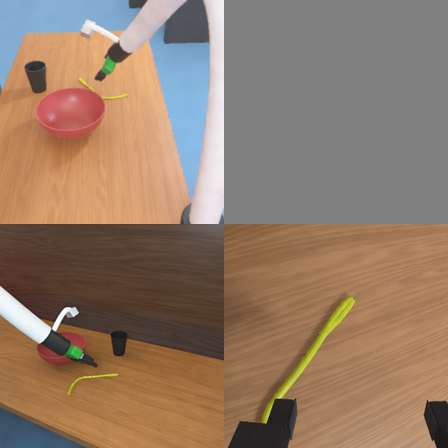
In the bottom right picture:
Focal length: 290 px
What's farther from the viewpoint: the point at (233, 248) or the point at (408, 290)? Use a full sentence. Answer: Given the point at (233, 248) and the point at (408, 290), the farther one from the lens is the point at (408, 290).
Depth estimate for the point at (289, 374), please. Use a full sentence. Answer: In camera coordinates, the point at (289, 374) has a depth of 234 mm.
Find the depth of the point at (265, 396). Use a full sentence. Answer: The point at (265, 396) sits 223 mm from the camera.
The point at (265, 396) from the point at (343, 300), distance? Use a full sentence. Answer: A straight line from the point at (265, 396) to the point at (343, 300) would be 109 mm long.
